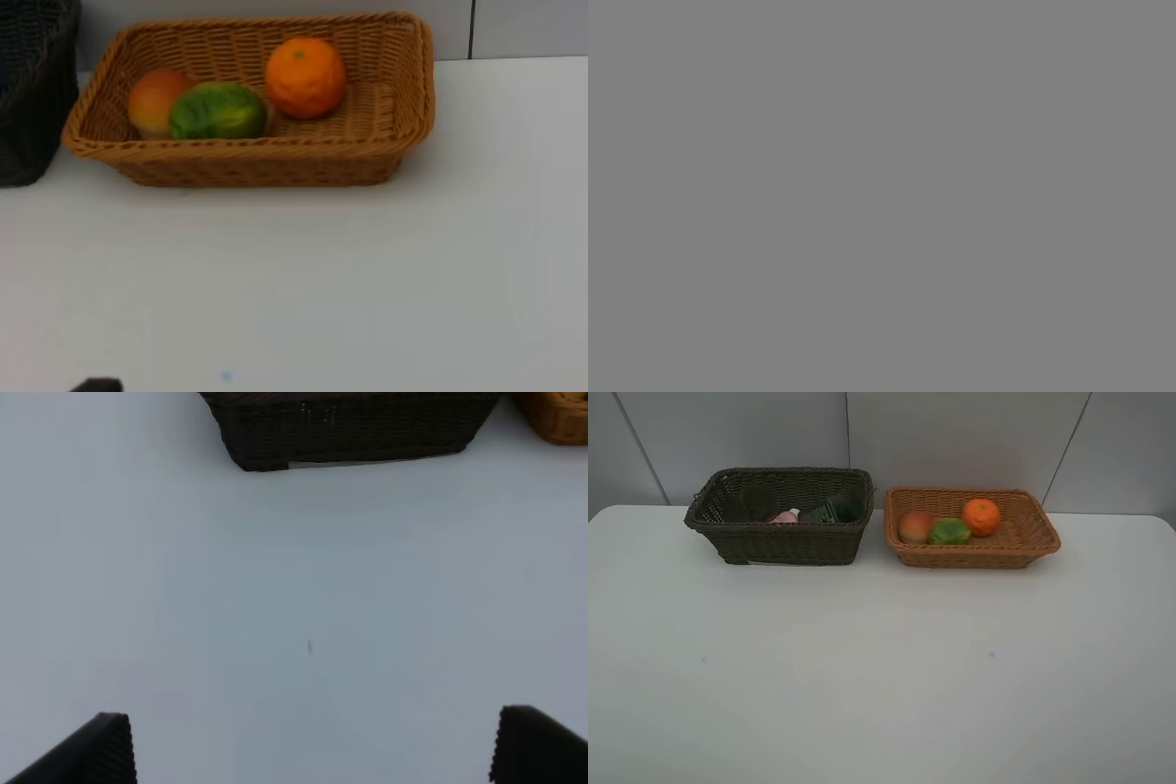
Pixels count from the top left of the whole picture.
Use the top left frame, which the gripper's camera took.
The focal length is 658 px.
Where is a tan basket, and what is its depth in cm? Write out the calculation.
Position in the image: (260, 154)
Edges: (71, 110), (434, 96)
Apparent span = √((434 - 71)² + (110 - 96)²) = 363 px
Actual span ≈ 28.8 cm
Depth = focal length × actual span / apparent span = 658 × 28.8 / 363 = 52.2 cm
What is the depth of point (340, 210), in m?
0.532
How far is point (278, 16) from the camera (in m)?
0.629
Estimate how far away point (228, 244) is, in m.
0.517
